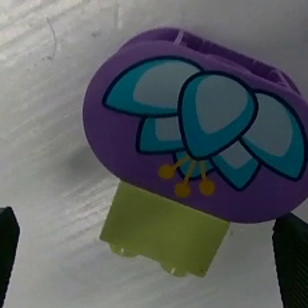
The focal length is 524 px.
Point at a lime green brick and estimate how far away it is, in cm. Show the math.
Pixel: (166, 231)
Endpoints: (108, 213), (215, 254)
Apparent span = √((215 − 108)² + (254 − 213)²) = 115 px
Real span ≈ 3.2 cm
Depth = focal length × real span / apparent span = 524 × 3.2 / 115 = 14.6 cm
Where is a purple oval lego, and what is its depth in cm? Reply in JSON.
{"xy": [207, 123], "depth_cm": 13.1}
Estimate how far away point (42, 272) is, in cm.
18.8
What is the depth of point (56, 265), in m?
0.187
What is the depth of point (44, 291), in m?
0.191
